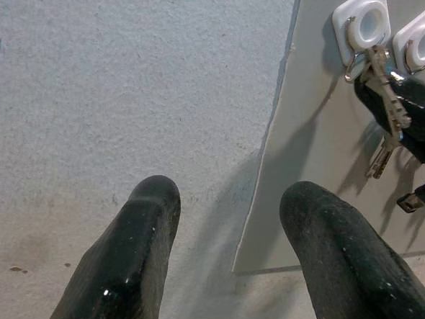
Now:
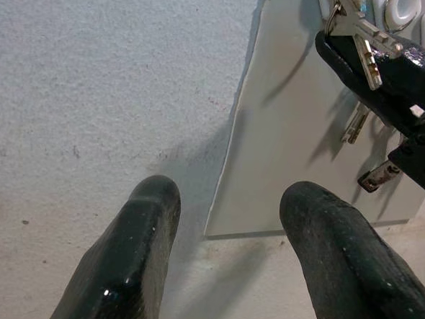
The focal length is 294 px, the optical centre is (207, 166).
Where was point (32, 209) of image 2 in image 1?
[74, 252]
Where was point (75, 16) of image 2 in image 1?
[118, 81]
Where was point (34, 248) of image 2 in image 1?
hidden
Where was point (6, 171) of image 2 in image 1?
[53, 220]
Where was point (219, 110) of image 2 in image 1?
[247, 154]
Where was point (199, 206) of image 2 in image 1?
[228, 244]
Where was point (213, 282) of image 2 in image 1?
[241, 316]
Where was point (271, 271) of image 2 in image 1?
[298, 304]
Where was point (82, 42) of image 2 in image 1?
[123, 102]
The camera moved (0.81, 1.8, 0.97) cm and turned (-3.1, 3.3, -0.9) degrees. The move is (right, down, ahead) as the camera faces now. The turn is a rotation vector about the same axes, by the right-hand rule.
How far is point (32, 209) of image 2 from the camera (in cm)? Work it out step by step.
Match in image 1: (74, 252)
Lens distortion: small
Without the rotation = (74, 252) rotated by (3.1, -3.3, 0.9) degrees = (54, 235)
Disparity in y = 235 - 209 = 26 px
Pixels from centre = 235 - 166 = 69 px
Depth = (focal length * move down - pixels from centre * move ahead) / disparity = (294 * 1.8 - 69 * 0.97) / 26 = (529.2 - 66.93) / 26 = 462.27 / 26 = 17.8 cm
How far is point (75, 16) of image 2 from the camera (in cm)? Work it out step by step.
Match in image 1: (118, 81)
Lens distortion: small
Without the rotation = (118, 81) rotated by (3.1, -3.3, 0.9) degrees = (99, 60)
Disparity in y = 60 - 16 = 44 px
Pixels from centre = 60 - 166 = -106 px
Depth = (focal length * move down - pixels from centre * move ahead) / disparity = (294 * 1.8 - (-106) * 0.97) / 44 = (529.2 - (-102.82)) / 44 = 632.02 / 44 = 14.4 cm
